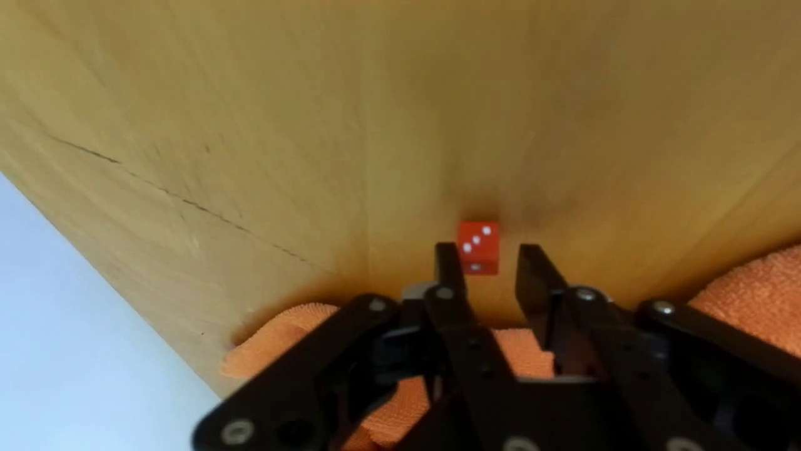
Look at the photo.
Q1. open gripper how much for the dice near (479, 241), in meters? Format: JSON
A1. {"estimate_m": 0.015}

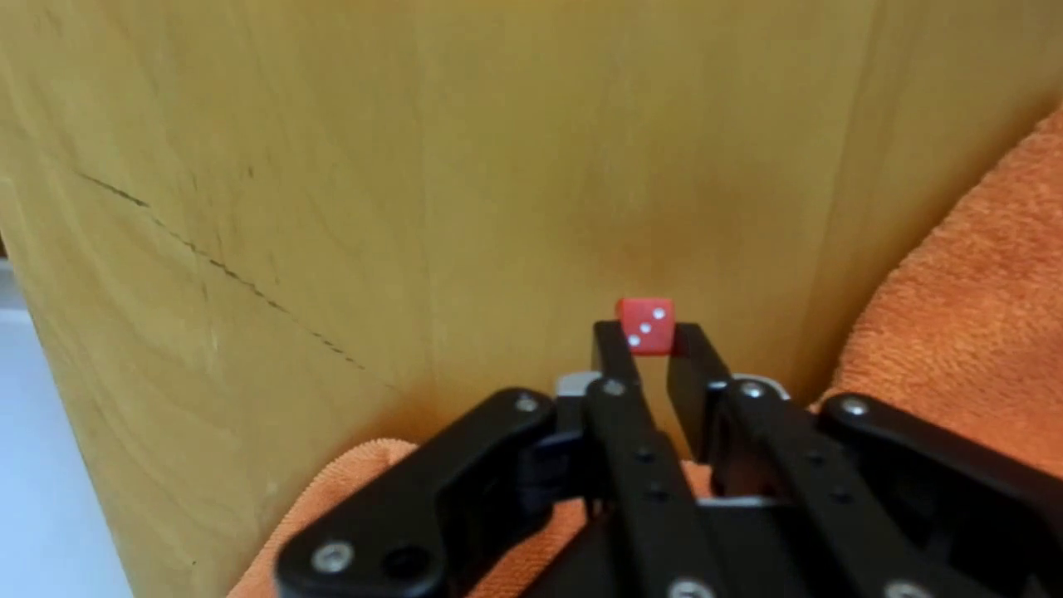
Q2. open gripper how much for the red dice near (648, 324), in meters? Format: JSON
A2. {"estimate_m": 0.015}

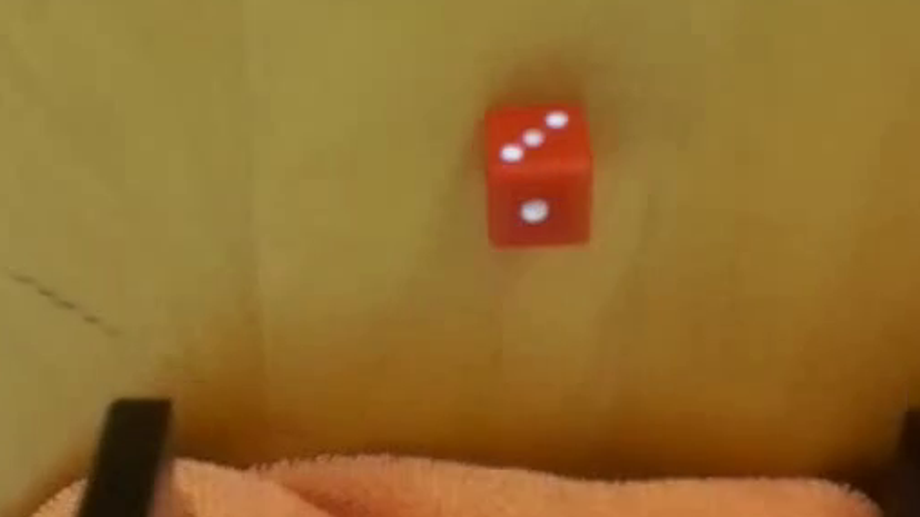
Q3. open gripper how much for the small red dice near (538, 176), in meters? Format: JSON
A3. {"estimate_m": 0.016}

